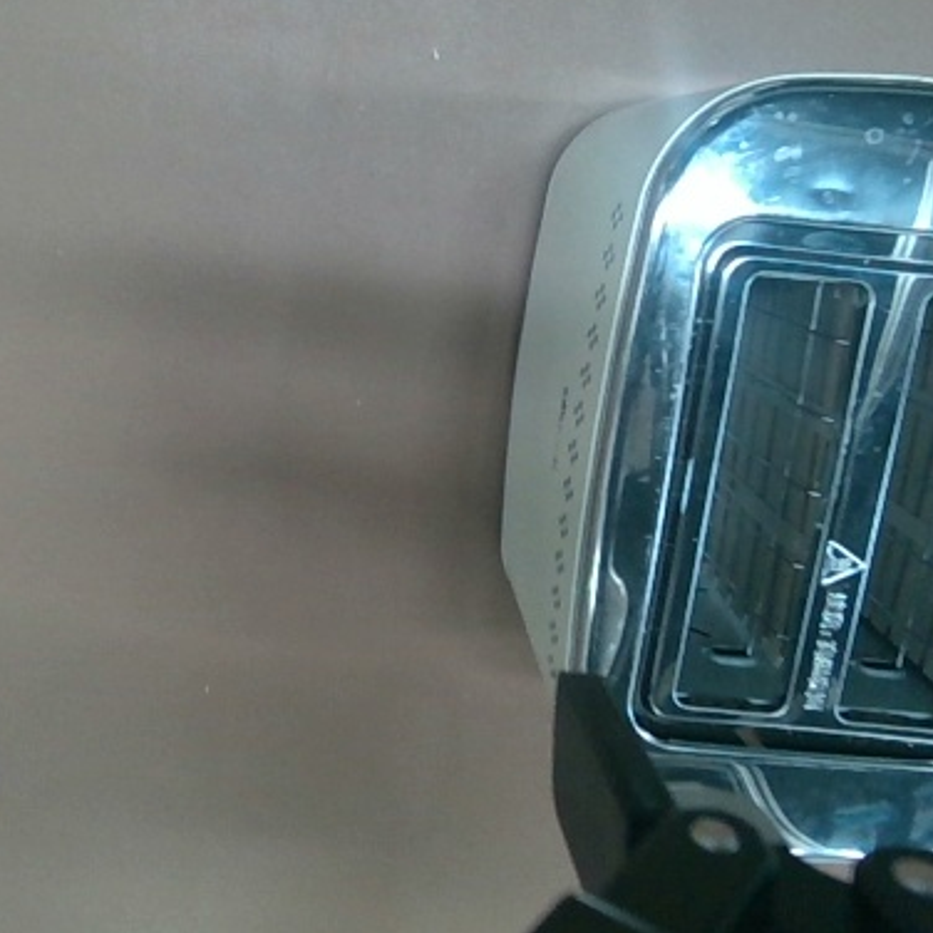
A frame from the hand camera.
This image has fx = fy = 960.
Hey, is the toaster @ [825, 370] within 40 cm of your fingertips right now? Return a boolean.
true

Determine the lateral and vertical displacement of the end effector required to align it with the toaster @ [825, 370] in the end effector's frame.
16.1 cm to the right, then 3.6 cm up

